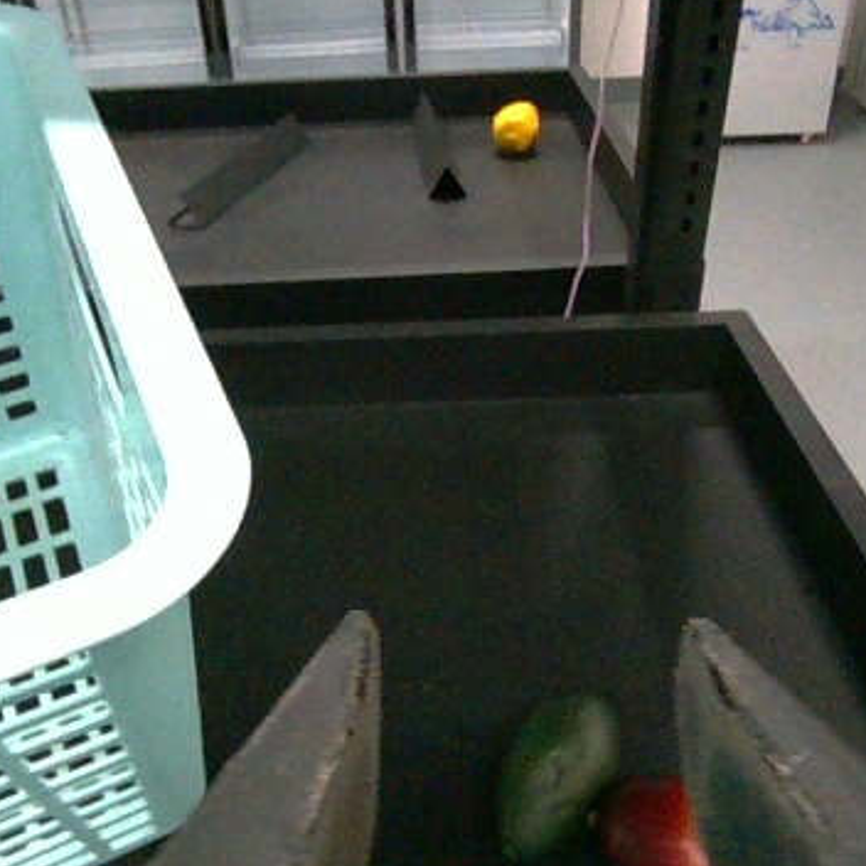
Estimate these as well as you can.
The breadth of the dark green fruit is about 4.9 cm.
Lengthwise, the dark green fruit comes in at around 9.0 cm.
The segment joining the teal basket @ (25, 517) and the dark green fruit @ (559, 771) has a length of 28.7 cm.
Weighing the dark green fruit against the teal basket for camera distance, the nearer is the teal basket.
